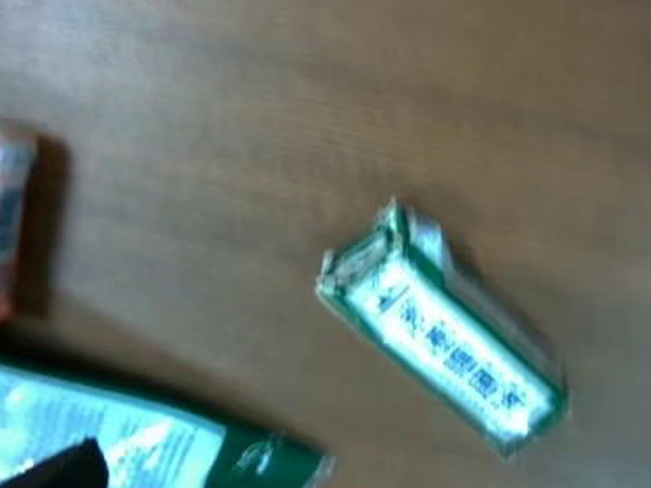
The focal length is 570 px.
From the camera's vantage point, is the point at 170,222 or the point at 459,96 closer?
the point at 459,96

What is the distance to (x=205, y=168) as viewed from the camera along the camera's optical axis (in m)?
0.221

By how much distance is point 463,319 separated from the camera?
0.188m

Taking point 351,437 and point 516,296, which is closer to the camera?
point 516,296

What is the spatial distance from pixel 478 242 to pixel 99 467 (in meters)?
0.152

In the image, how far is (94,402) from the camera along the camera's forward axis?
22.2cm

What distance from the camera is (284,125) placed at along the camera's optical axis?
21.3cm

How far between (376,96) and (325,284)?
70 millimetres

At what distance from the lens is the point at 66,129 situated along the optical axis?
22.6cm

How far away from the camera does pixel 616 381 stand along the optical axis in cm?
21.1

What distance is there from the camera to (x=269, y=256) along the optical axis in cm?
22.3

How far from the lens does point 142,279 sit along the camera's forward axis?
0.233m

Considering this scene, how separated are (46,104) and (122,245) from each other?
2.31 inches

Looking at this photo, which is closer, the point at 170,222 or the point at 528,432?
the point at 528,432

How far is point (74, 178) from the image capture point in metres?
0.229

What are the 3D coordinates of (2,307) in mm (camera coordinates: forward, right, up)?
(228, -122, -24)

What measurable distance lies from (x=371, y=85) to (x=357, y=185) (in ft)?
0.119

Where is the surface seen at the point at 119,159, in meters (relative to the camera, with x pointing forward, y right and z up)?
(0.225, -0.077, 0.032)

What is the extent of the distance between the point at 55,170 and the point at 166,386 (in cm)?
9.5

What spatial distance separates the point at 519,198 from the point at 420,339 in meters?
0.064

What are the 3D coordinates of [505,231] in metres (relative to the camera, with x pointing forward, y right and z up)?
(0.207, 0.067, 0.005)
